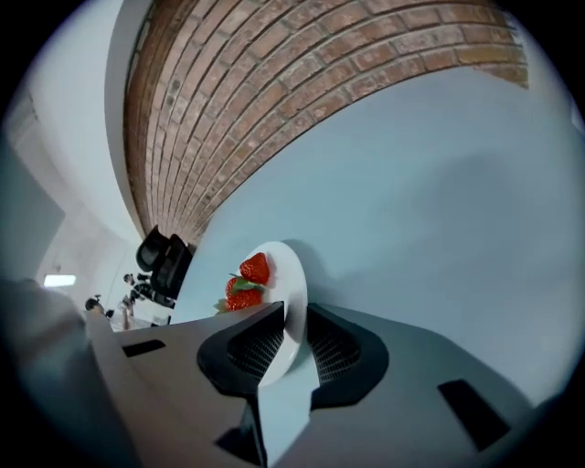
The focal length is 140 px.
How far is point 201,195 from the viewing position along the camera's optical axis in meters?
0.70

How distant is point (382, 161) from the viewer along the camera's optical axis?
13.5 cm

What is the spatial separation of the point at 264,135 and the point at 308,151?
225mm

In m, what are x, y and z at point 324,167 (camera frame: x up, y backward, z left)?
(0.108, -0.209, -0.048)

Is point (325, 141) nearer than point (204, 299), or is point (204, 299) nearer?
point (325, 141)

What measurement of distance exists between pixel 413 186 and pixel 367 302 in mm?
110

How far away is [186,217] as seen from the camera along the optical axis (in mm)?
949

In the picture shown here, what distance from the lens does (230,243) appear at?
0.32 meters

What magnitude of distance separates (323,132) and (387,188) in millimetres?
262

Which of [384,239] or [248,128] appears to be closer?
[384,239]

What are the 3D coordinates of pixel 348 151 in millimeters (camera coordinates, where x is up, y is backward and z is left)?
(128, -186, -84)

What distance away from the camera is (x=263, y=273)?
139 mm

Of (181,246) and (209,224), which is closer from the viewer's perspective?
(209,224)

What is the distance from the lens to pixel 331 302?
10.6 cm

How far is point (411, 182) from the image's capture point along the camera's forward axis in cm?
10.2

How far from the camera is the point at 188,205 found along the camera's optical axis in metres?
0.80

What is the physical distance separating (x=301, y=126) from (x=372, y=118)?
245 mm
